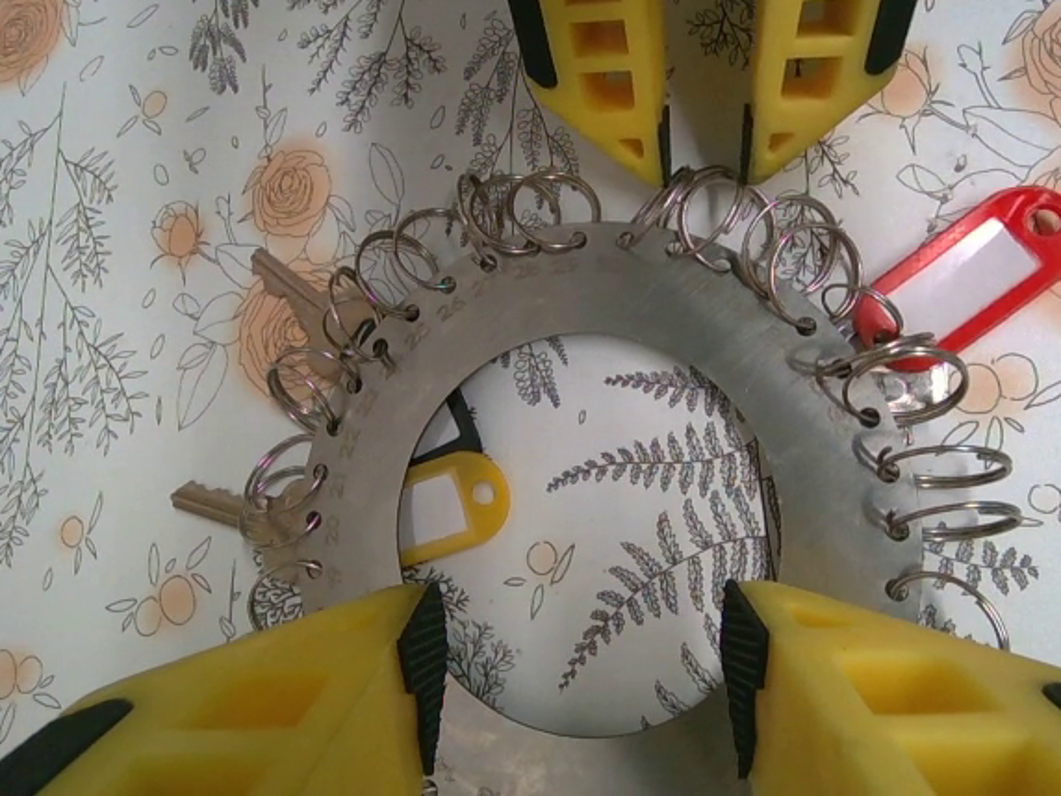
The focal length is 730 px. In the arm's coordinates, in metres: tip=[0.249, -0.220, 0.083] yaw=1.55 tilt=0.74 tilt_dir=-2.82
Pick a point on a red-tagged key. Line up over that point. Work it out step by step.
Red-tagged key: pixel (1019, 240)
Going straight down, the gripper lands at: (675, 579)
Error right in the image ≈ 0.076 m
Error up in the image ≈ 0.067 m
Image right, in the arm's axes = (cos(yaw), sin(yaw)) = (cos(1.55), sin(1.55)) = (0.021, 1.000)
Image up, in the arm's axes = (-sin(yaw), cos(yaw)) = (-1.000, 0.021)
Move = error right × image right + error up × image up = 0.076 × (0.021, 1.000) + 0.067 × (-1.000, 0.021) = (-0.065, 0.077) m
New position = tip + move = (0.249, -0.220) + (-0.065, 0.077) = (0.184, -0.143) m
Length of the move = √((-0.065)² + 0.077²) = 0.101 m
Lined up before the move (within 0.02 m)? 0.101 ≥ 0.02, so no
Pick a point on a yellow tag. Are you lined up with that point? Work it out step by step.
Yellow tag: pixel (483, 490)
Going straight down, the gripper lands at: (675, 579)
Error right in the image ≈ -0.044 m
Error up in the image ≈ 0.020 m
Image right, in the arm's axes = (cos(yaw), sin(yaw)) = (cos(1.55), sin(1.55)) = (0.021, 1.000)
Image up, in the arm's axes = (-sin(yaw), cos(yaw)) = (-1.000, 0.021)
Move = error right × image right + error up × image up = -0.044 × (0.021, 1.000) + 0.020 × (-1.000, 0.021) = (-0.021, -0.044) m
New position = tip + move = (0.249, -0.220) + (-0.021, -0.044) = (0.228, -0.264) m
Length of the move = √((-0.021)² + (-0.044)²) = 0.049 m
Lined up (within 0.02 m)? 0.049 ≥ 0.02, so no
